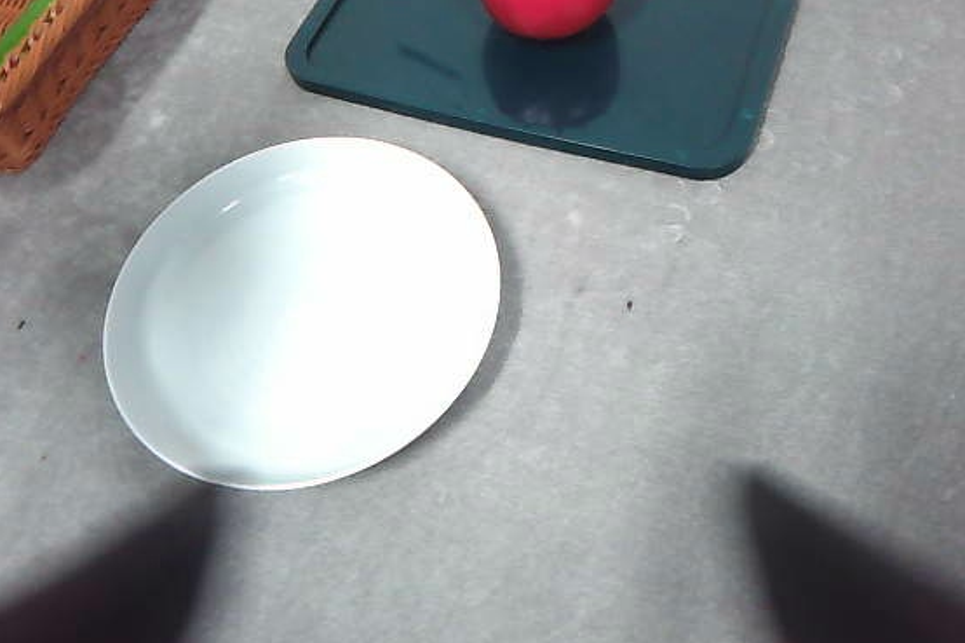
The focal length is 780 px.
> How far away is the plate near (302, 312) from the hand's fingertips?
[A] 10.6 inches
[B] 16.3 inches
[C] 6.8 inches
A
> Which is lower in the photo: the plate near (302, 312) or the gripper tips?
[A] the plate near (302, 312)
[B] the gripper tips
B
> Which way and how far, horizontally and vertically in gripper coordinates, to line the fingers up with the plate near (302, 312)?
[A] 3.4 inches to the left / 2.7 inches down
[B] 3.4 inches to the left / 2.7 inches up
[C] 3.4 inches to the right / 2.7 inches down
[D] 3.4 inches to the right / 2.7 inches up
A
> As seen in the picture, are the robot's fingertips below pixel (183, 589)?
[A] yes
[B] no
B
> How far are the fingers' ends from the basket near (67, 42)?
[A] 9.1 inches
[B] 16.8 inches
B
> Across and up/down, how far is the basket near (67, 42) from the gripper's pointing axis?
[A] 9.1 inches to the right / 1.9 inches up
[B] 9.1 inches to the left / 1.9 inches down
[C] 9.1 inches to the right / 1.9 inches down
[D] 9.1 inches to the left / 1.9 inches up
D
